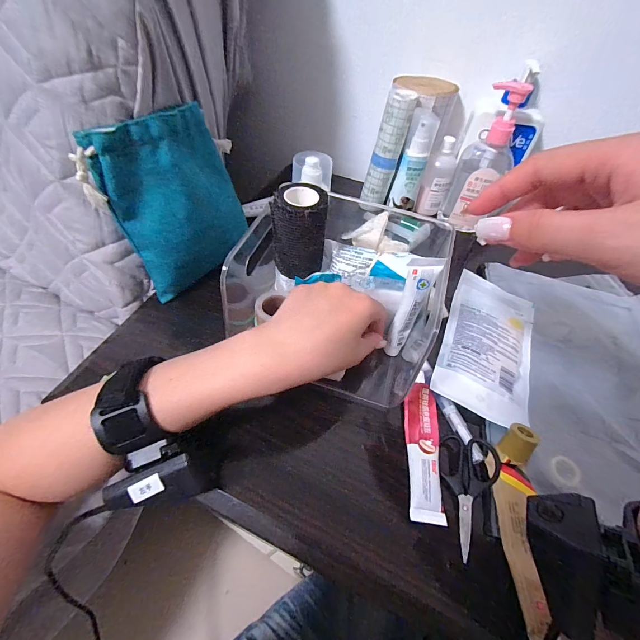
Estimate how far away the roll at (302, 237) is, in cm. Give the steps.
Edges: (299, 182), (299, 278)
Real span ≈ 8.8 cm
Span in pixels = 278 - 182 = 96 px
Focal length ≈ 320 px
Depth = focal length · real span / span in pixels = 320 · 8.8 / 96 = 29.3 cm
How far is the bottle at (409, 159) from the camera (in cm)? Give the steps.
Edges: (429, 111), (399, 208)
Real span ≈ 13.9 cm
Span in pixels = √((429 - 399)² + (208 - 111)²) = 102 px
Depth = focal length · real span / span in pixels = 320 · 13.9 / 102 = 43.6 cm
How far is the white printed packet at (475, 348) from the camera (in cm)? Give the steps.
Edges: (481, 277), (481, 417)
Real span ≈ 14.8 cm
Span in pixels = 417 - 277 = 140 px
Depth = focal length · real span / span in pixels = 320 · 14.8 / 140 = 33.8 cm
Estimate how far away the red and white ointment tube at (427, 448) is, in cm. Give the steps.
Edges: (420, 370), (434, 525)
Real span ≈ 13.3 cm
Span in pixels = √((434 - 420)² + (525 - 370)²) = 156 px
Depth = focal length · real span / span in pixels = 320 · 13.3 / 156 = 27.3 cm
